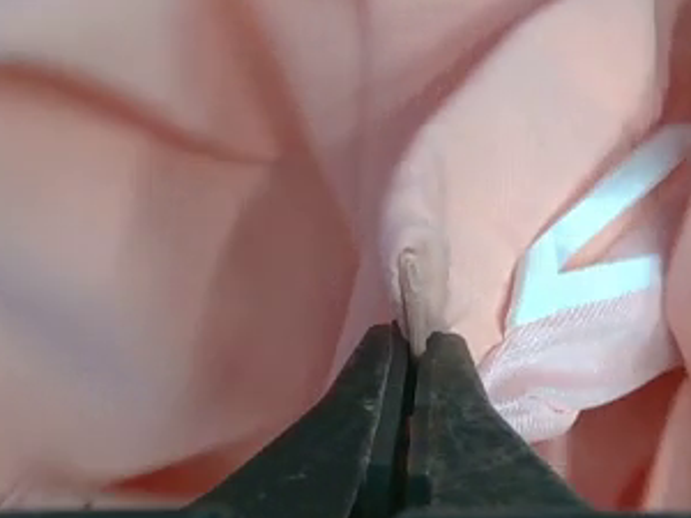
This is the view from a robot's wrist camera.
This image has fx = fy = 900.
(1) Roughly how far is the spot at pixel (600, 291) from the pink skirt seen at (173, 146) in the actual scene? (Unit: inches)
Solution: 3.6 inches.
(2) Roughly how far is the spot at pixel (438, 399) from the spot at pixel (95, 100) in the actual scene? (Unit: inches)
Solution: 3.9 inches.
(3) Roughly how far is the spot at pixel (530, 146) from the spot at pixel (378, 392) in the actual scene? (Unit: inches)
Solution: 3.2 inches.
(4) Roughly how far is the spot at pixel (123, 348) from the spot at pixel (521, 351) in the actual scene? (Unit: inches)
Solution: 3.1 inches.
(5) What distance is the pink skirt seen at (173, 146) from the camera at? (Unit: inches)
Solution: 7.2 inches.
(6) Please determine whether the spot at pixel (521, 351) is closer to the camera than the spot at pixel (378, 392).
Solution: No.
(7) What is the distance between the camera and the spot at pixel (600, 291)? (Unit: inches)
Solution: 7.1 inches.
